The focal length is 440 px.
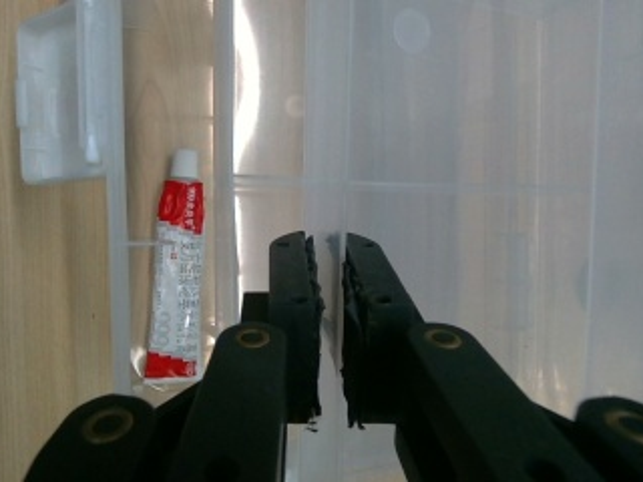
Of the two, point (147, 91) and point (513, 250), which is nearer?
point (513, 250)

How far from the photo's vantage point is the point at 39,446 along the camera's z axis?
21.4 centimetres

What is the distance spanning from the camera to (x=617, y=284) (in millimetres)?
217

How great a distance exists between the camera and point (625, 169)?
21.5 centimetres

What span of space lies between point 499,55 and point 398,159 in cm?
6.7

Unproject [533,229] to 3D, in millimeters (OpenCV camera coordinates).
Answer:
(93, -5, 201)

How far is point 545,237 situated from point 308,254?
0.145 m

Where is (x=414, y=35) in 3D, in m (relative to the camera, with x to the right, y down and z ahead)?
(0.036, -0.081, 0.175)

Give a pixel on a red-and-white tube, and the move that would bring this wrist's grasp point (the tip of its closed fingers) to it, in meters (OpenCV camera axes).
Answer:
(175, 276), offset (-0.069, 0.009, 0.093)

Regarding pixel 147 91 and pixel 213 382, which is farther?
pixel 147 91

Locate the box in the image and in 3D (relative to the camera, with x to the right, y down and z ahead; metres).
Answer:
(461, 201), at (0.057, -0.016, 0.185)

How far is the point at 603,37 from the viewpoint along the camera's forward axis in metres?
0.204

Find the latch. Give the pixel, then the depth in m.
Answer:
(65, 97), 0.164 m

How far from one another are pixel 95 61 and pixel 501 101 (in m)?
0.160

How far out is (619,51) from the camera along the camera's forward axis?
8.14 inches

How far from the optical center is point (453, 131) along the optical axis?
0.597ft

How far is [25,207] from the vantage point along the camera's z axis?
210 mm

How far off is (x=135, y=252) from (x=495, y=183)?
0.169 meters

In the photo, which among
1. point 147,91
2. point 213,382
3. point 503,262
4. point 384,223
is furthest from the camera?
point 147,91

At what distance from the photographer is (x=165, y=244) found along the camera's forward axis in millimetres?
205
